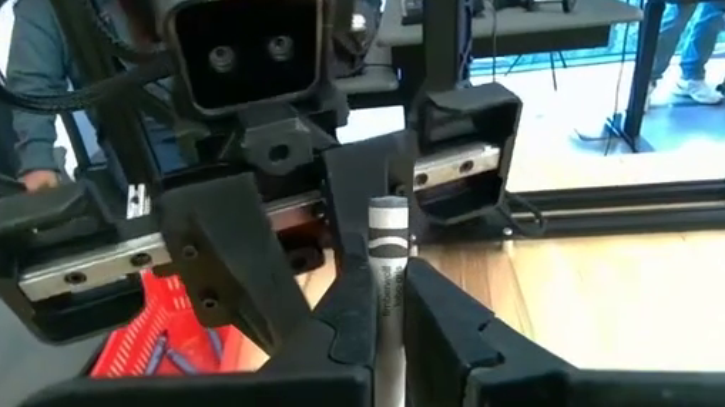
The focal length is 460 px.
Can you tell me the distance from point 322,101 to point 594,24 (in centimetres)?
80.8

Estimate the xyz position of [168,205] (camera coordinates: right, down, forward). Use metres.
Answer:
(-0.056, 0.001, 0.132)

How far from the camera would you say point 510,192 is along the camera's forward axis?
1.850 feet

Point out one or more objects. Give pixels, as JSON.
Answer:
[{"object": "grey crayon", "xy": [388, 285]}]

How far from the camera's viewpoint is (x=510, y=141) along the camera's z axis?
177 mm

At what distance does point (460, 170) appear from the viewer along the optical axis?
181 millimetres

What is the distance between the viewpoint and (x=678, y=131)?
243.9cm

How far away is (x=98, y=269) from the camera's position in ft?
0.473

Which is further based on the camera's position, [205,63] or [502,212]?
[502,212]

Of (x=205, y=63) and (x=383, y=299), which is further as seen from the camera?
(x=205, y=63)

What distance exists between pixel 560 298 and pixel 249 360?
30.6 centimetres

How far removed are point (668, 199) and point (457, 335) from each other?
23.31 inches

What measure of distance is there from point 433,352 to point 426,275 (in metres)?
0.022

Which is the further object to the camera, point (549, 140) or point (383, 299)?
point (549, 140)

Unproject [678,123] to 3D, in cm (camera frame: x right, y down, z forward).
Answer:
(171.6, -43.7, 251.6)

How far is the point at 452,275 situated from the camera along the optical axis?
50.1cm

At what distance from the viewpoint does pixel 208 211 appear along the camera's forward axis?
0.430 feet

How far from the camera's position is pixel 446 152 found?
7.03 inches
